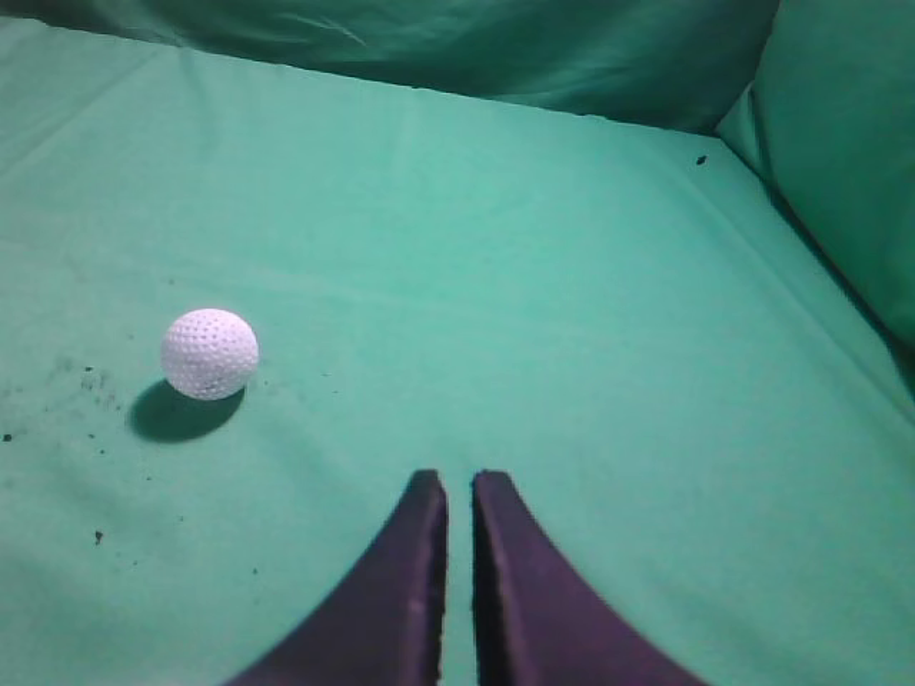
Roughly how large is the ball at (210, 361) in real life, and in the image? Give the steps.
Real size ~ 3.9 cm
Edge pixels: (210, 309), (210, 400)
Size in pixels = 400 - 309 = 91 px
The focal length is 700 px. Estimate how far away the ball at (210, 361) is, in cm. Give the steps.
Depth = focal length * real size / size in pixels = 700 * 3.9 / 91 = 30.0 cm
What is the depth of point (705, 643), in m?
0.26
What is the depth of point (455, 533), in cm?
28.0
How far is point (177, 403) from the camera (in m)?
0.30
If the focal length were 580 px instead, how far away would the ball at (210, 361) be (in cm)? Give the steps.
Depth = focal length * real size / size in pixels = 580 * 3.9 / 91 = 24.9 cm
